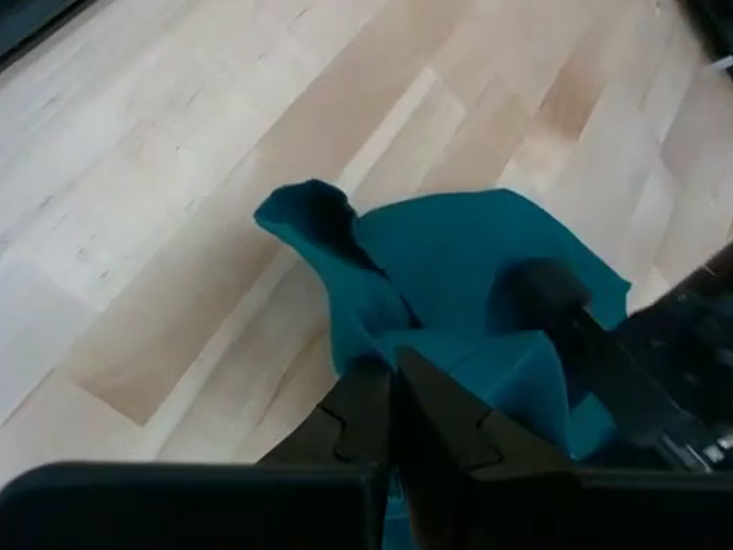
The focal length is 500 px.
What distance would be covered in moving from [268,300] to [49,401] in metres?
0.109

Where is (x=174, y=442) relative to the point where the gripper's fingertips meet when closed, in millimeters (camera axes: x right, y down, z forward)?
(-95, 59, 118)

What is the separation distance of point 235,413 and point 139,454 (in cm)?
4.8

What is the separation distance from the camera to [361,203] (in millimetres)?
299

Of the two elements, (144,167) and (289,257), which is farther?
(289,257)

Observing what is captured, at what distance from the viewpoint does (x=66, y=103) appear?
0.713ft

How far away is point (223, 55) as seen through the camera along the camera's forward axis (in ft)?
0.860

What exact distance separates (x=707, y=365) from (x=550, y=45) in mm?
292

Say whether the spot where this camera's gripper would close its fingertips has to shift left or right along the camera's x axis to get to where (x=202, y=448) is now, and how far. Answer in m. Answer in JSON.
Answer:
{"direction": "left", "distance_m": 0.084}

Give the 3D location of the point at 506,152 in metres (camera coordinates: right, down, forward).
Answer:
(0.104, -0.092, 0.376)

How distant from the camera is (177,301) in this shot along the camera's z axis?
23.6cm

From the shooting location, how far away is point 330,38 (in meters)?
0.301

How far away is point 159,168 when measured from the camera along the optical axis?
0.779 ft

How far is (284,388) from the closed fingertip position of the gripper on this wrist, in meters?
0.164

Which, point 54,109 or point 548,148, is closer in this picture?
point 54,109

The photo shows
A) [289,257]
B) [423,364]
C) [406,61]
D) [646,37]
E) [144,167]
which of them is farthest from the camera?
[646,37]

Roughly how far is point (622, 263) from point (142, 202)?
393 millimetres

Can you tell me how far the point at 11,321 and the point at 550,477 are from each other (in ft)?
0.744

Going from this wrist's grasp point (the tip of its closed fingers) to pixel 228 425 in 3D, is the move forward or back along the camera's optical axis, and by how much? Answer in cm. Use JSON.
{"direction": "forward", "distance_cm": 13.3}

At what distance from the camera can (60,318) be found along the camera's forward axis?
0.207 metres

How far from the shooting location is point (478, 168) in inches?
14.13

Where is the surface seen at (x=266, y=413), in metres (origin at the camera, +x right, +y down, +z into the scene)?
(-0.052, 0.072, 0.254)

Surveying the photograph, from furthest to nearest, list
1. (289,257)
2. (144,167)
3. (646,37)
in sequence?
(646,37)
(289,257)
(144,167)

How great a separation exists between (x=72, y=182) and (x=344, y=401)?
20.0 centimetres

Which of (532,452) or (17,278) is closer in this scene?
(532,452)

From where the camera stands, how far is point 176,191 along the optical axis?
0.241 metres

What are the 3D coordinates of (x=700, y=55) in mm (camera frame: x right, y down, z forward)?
(371, -244, 569)
